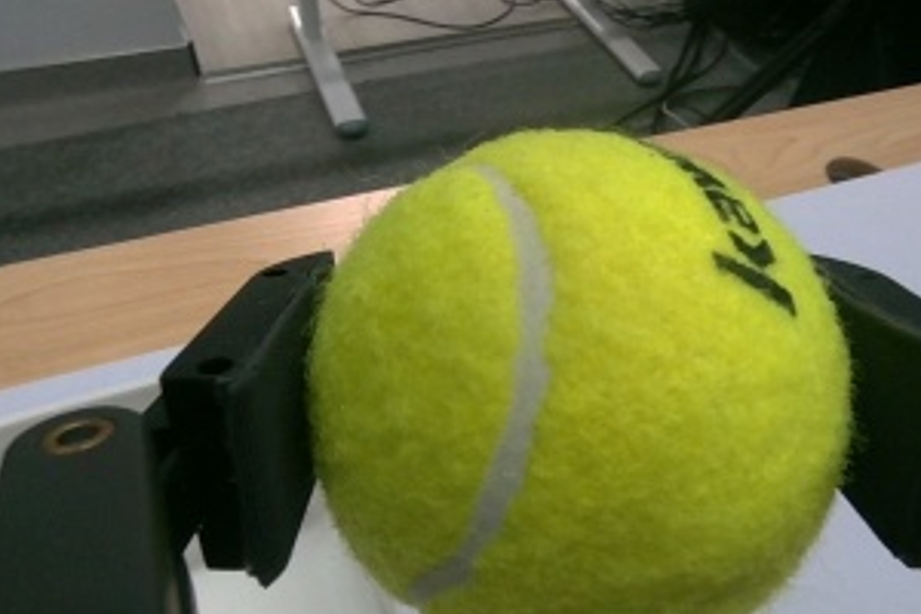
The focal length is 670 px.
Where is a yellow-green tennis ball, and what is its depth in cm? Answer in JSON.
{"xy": [578, 354], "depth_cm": 6.6}
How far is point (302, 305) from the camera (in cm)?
9.3
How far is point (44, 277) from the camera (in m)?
0.351
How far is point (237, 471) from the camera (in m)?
0.077
